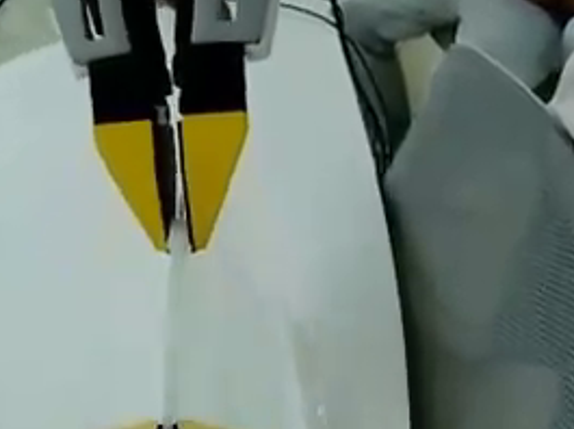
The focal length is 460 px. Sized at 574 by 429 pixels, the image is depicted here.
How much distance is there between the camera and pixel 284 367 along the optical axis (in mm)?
356

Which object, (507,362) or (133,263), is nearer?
(507,362)

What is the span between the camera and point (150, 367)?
0.373m

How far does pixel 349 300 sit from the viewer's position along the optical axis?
383mm

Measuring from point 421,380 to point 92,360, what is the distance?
293 millimetres

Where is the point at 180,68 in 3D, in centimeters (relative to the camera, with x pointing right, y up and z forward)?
(-3.3, 4.8, 14.2)

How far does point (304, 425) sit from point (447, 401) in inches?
4.37

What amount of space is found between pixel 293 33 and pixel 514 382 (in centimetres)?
53.8

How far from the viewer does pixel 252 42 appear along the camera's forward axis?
0.143 metres

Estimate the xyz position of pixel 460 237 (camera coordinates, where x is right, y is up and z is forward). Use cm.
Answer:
(13.6, -1.7, 33.6)

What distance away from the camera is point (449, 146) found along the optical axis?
34.9 centimetres

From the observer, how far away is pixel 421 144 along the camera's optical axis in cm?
38.4

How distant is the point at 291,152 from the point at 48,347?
0.326 metres

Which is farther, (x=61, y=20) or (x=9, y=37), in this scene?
(x=9, y=37)

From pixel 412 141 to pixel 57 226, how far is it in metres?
0.405

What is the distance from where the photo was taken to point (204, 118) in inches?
5.69

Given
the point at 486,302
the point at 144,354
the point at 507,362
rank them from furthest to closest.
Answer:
the point at 144,354 → the point at 486,302 → the point at 507,362

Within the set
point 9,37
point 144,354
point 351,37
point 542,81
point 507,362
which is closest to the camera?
point 507,362

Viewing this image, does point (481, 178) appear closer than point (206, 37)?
No

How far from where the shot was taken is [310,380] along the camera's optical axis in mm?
347

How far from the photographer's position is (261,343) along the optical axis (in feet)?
1.221

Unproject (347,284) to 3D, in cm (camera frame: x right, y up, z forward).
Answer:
(5.4, -5.9, 39.1)

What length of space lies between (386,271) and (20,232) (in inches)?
17.08
